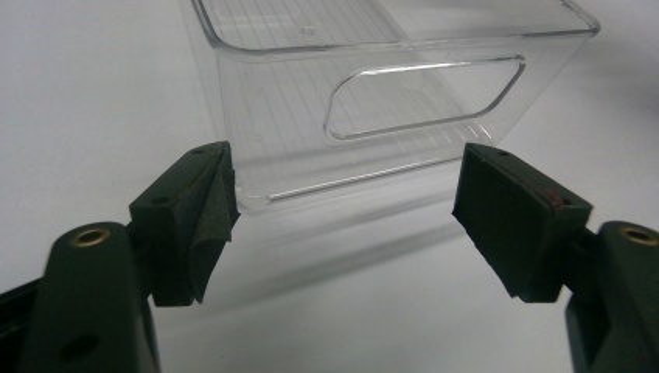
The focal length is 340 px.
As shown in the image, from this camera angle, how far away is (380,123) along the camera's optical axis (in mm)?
193

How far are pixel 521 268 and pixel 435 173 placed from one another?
10.1 cm

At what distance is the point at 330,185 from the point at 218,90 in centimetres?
8.3

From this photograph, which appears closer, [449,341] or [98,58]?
[449,341]

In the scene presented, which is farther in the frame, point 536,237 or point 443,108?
point 443,108

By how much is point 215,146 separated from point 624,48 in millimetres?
396

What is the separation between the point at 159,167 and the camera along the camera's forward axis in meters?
0.152

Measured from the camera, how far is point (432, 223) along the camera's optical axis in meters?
0.162

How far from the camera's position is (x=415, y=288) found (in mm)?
142

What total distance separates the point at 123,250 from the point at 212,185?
1.06 inches

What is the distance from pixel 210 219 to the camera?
8.6 cm

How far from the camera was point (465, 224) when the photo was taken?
0.106 meters

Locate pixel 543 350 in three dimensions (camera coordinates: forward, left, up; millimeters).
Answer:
(137, -88, -67)

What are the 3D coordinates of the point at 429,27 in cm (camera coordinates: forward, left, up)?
(27.0, -8.2, 12.8)

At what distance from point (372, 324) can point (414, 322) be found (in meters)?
0.017

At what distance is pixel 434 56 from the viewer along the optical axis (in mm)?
115

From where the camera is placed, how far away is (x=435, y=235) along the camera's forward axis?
15.9 cm

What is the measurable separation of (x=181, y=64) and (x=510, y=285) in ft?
0.635

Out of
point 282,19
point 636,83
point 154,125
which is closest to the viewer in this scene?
point 154,125

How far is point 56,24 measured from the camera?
193 millimetres

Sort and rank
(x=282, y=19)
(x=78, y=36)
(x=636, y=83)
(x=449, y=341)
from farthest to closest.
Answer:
1. (x=636, y=83)
2. (x=282, y=19)
3. (x=78, y=36)
4. (x=449, y=341)

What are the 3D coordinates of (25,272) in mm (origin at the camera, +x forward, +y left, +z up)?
(118, 107, -31)

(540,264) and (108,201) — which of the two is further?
(108,201)
